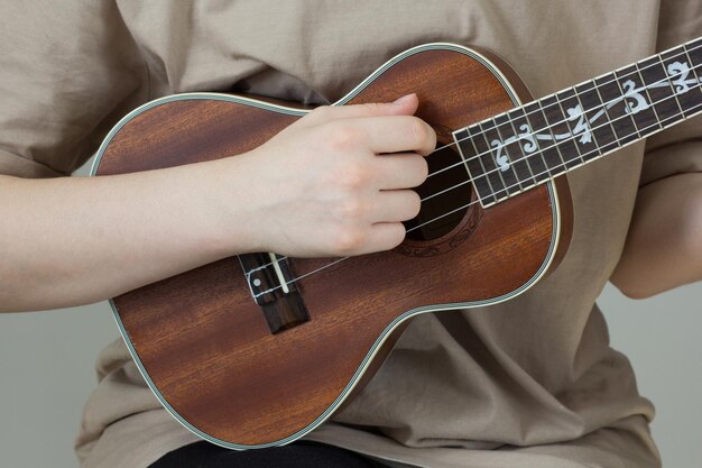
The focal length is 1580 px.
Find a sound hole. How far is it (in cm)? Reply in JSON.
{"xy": [443, 201], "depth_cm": 95.4}
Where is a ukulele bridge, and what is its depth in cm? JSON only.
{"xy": [274, 291], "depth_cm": 96.7}
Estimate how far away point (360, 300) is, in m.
0.966
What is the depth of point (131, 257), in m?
0.948
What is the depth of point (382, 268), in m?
0.965
